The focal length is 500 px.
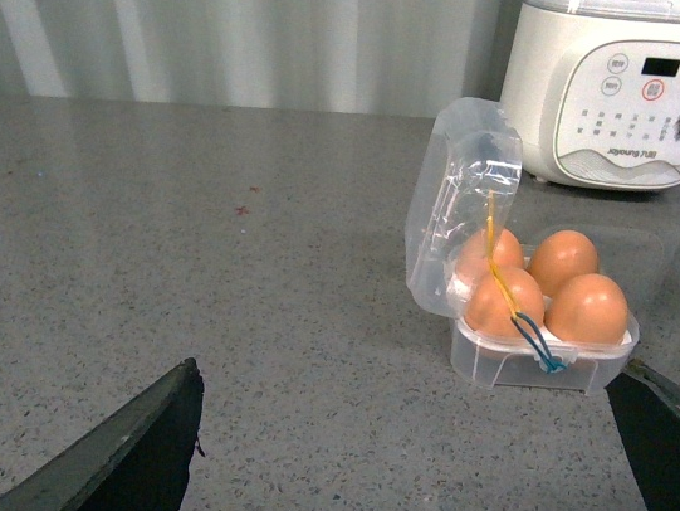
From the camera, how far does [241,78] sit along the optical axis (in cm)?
73.3

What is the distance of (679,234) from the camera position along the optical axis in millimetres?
443

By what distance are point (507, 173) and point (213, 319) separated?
20.4 centimetres

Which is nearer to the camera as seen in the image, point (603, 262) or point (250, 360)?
point (250, 360)

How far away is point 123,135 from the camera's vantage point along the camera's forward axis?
2.062ft

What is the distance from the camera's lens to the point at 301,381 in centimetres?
27.0

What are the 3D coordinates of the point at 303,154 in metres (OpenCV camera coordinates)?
(-0.042, -0.117, 0.592)

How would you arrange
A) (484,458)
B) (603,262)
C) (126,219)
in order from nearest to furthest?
(484,458), (603,262), (126,219)

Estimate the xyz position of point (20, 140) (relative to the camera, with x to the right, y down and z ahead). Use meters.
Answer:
(-0.372, -0.134, 0.601)

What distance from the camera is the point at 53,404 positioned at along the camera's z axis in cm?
25.5

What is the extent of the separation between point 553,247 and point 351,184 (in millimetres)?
259

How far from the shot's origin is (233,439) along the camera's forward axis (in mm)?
237

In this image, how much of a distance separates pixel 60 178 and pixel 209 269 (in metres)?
0.246

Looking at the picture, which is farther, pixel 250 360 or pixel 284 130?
pixel 284 130

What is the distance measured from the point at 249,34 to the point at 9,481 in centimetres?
63.0

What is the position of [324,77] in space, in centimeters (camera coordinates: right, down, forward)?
(-2.1, -25.3, 72.5)

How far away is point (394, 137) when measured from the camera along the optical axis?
26.00 inches

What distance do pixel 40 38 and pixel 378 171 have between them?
21.07 inches

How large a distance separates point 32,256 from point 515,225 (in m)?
0.396

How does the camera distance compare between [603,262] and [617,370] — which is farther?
[603,262]

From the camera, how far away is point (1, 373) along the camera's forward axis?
0.898ft

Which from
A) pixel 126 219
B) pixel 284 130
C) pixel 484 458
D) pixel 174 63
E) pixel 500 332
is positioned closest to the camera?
pixel 484 458

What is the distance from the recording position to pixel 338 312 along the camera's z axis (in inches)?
12.78
